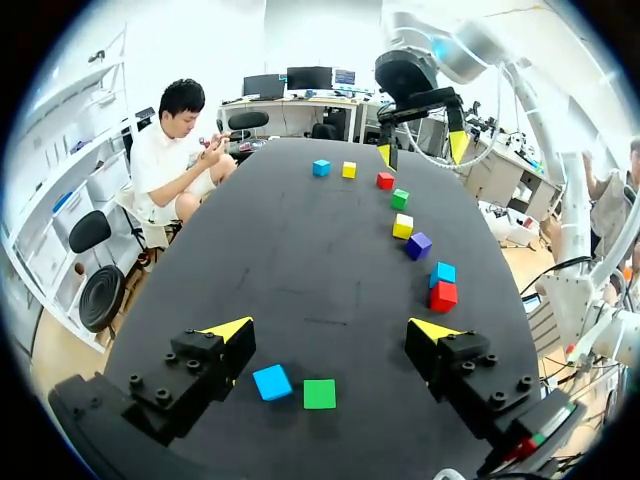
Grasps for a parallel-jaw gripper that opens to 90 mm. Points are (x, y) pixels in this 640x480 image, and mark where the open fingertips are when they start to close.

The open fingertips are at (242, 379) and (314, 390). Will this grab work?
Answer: No

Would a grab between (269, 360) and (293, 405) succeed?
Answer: Yes

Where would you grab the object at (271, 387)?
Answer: [[252, 409], [300, 361]]

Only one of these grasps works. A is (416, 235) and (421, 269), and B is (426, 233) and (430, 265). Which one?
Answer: A

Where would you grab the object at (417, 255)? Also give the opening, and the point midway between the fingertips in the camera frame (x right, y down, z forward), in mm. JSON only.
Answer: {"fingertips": [[395, 245], [436, 252]], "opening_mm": 77, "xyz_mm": [148, 7, 336]}

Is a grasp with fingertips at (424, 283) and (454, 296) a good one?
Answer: Yes

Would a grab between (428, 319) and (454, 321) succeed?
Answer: No

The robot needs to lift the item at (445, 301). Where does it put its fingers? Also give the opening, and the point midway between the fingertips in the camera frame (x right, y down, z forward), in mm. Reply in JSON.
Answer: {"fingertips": [[417, 283], [460, 296]], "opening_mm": 76, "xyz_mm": [164, 68, 279]}

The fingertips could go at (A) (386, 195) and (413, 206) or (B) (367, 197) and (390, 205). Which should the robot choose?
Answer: A

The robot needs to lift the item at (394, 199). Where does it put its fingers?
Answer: [[387, 198], [409, 207]]

